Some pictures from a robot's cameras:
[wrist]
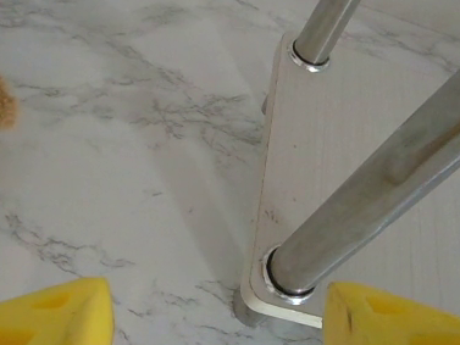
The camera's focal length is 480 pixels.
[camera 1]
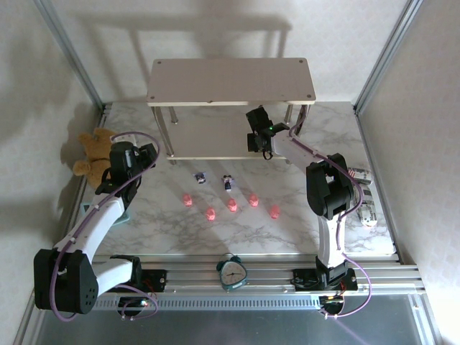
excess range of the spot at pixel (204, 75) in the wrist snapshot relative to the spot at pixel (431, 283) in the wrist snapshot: 120 millimetres.
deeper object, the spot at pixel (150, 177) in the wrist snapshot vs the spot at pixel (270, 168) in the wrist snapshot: The spot at pixel (150, 177) in the wrist snapshot.
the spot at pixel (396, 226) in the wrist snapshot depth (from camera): 275 millimetres.
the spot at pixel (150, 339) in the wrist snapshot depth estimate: 270 millimetres.
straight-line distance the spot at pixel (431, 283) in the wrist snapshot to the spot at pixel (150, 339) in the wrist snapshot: 157 millimetres.
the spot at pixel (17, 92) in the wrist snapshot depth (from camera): 326 millimetres.
